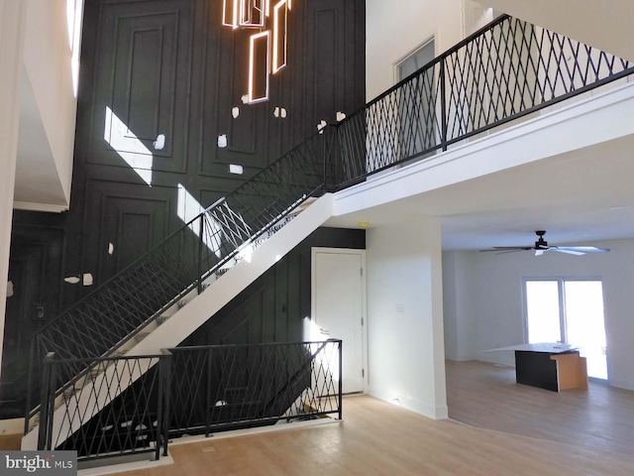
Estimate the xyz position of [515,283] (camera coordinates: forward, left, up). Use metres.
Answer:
(9.92, -4.49, -1.02)

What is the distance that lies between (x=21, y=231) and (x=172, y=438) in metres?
3.08

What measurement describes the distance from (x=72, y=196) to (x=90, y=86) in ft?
4.93

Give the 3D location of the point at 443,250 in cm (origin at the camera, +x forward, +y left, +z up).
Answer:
(1066, -307, -30)

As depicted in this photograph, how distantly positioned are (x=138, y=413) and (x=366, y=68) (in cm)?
650

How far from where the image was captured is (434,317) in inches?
227

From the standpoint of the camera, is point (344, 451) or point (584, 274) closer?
point (344, 451)

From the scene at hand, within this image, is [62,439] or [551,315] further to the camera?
[551,315]

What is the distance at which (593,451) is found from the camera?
465 cm

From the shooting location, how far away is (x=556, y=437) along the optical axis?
17.1 feet

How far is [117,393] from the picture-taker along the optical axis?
4566mm

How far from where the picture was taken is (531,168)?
3379 millimetres

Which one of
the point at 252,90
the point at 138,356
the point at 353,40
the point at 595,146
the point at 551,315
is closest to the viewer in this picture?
the point at 595,146

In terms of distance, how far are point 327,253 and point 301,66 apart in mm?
3110

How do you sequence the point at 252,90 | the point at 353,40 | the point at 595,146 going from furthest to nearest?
the point at 353,40
the point at 252,90
the point at 595,146

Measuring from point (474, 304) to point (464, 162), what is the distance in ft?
25.5

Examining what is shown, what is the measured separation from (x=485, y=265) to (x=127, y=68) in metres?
8.64

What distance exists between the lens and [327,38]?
298 inches

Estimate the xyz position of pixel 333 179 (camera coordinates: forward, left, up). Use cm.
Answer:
(714, -27, 94)

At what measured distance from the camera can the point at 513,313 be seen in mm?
9953

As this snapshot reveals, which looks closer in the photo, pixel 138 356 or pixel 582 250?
pixel 138 356

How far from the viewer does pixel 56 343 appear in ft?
17.3

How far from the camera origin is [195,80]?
256 inches
